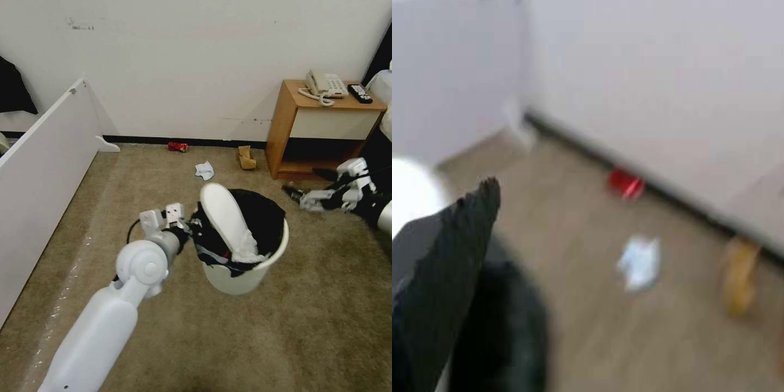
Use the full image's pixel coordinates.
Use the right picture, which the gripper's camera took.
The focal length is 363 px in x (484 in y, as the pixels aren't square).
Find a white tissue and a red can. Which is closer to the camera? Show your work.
White tissue: at (639, 263), depth: about 99.5 cm
Red can: at (625, 184), depth: about 120.9 cm
Comparison: 99.5 < 120.9
Answer: white tissue
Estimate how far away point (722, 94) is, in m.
1.030
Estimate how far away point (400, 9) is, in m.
0.915
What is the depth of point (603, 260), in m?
1.005
